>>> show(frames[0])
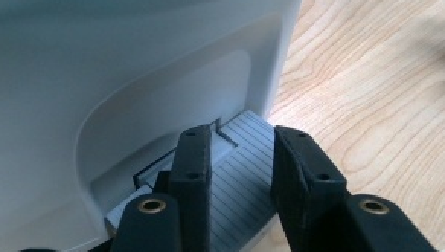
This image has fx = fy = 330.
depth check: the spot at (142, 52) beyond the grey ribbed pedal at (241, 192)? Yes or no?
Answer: No.
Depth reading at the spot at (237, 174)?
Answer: About 10.1 cm.
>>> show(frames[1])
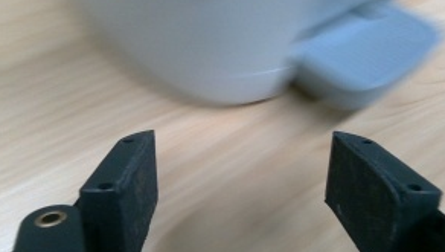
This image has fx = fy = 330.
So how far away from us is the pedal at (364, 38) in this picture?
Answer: About 14.9 cm.
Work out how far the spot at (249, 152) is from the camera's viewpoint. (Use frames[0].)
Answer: About 10.9 cm.
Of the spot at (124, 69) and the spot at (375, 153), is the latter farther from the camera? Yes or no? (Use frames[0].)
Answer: Yes.
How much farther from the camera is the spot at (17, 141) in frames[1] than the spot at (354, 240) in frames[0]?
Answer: 6.9 cm.
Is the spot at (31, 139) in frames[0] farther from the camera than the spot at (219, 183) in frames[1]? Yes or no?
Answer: No.
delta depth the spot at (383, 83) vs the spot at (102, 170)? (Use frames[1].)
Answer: About 5.8 cm.
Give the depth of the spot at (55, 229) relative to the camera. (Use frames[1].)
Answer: About 6.0 cm.
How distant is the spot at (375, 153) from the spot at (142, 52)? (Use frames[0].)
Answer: About 13.1 cm.
